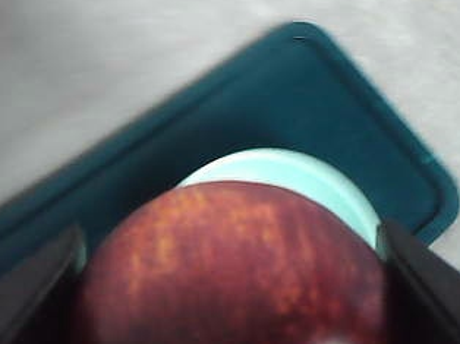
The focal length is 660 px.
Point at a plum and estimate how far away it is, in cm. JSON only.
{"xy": [232, 303], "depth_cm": 8.5}
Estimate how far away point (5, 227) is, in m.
0.366
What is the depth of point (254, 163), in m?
0.363
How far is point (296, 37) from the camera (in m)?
0.441
